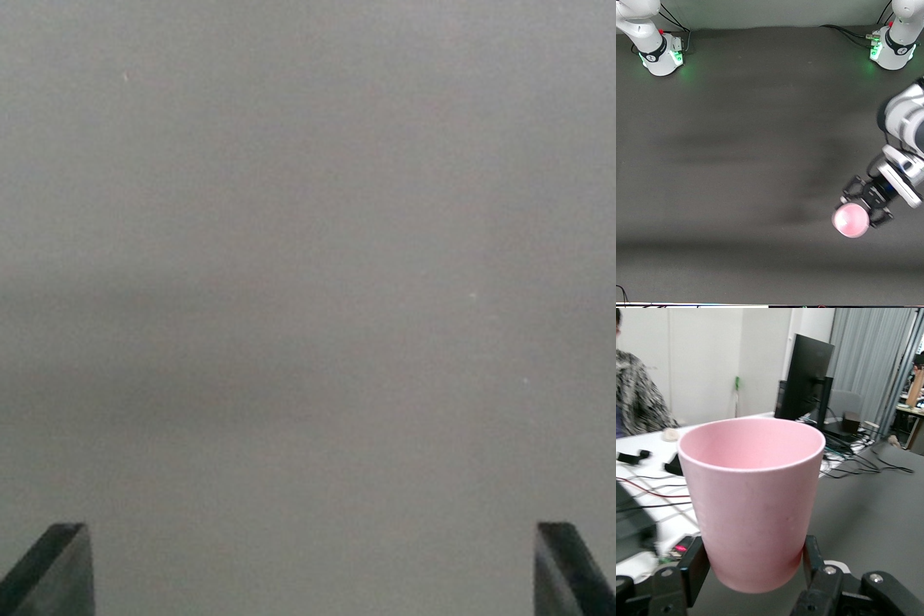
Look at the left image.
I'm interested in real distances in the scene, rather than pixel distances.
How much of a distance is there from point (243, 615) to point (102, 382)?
249 millimetres

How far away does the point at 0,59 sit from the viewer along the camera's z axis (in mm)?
552

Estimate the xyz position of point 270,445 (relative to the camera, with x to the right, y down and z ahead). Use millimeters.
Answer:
(-31, 115, 639)

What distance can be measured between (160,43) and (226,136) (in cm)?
8.1

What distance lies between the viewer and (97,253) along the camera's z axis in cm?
59.3

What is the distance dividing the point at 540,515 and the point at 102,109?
49.3 cm

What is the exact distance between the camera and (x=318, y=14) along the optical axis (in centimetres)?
53.8

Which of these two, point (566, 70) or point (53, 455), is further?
point (53, 455)

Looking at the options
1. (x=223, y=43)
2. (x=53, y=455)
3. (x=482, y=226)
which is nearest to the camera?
(x=223, y=43)

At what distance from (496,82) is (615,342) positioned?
9.17 inches

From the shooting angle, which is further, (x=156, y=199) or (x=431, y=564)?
(x=431, y=564)

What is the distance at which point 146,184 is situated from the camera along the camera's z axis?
0.577 metres

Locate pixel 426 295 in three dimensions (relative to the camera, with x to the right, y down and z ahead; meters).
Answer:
(0.094, -0.010, 0.599)

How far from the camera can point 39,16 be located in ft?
1.781

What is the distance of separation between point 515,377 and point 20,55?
455 mm

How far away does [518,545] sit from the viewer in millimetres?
664

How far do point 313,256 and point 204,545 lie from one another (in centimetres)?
27.5

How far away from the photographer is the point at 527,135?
560 millimetres

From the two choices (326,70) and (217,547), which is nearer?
(326,70)

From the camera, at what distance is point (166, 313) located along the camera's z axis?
0.606m

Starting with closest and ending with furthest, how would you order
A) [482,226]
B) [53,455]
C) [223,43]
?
[223,43] < [482,226] < [53,455]

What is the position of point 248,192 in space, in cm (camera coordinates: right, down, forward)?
(-4.5, -8.9, 57.7)

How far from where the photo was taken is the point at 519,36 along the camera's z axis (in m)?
0.539
